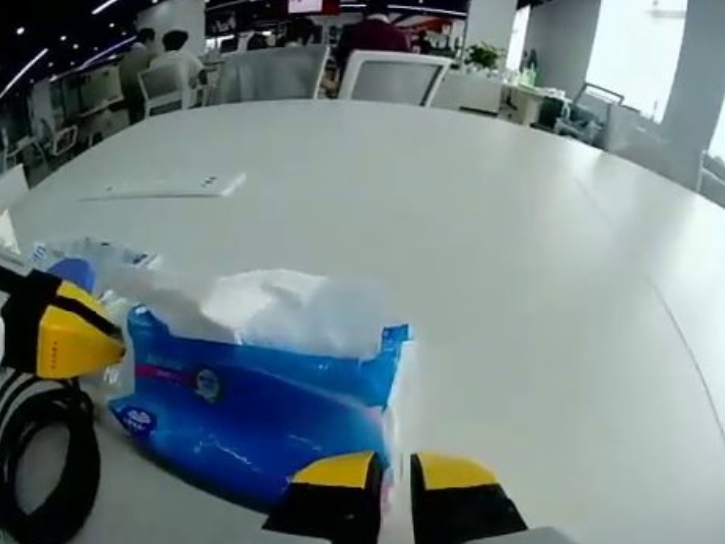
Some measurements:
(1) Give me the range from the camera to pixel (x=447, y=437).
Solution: From the look of it, pixel (x=447, y=437) is 5.7 inches from the camera.
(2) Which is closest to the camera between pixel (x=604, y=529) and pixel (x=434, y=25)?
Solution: In the comparison between pixel (x=604, y=529) and pixel (x=434, y=25), the closer to the camera is pixel (x=604, y=529).
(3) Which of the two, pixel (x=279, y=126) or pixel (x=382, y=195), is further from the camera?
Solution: Looking at pixel (x=279, y=126) and pixel (x=382, y=195), the one further back is pixel (x=279, y=126).
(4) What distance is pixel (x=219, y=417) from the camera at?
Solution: The z-distance from the camera to pixel (x=219, y=417) is 4.7 inches.
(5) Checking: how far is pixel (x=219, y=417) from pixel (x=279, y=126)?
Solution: Pixel (x=279, y=126) lies at a distance from pixel (x=219, y=417) of about 22.7 inches.
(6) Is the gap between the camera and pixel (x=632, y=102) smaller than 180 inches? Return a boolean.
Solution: True
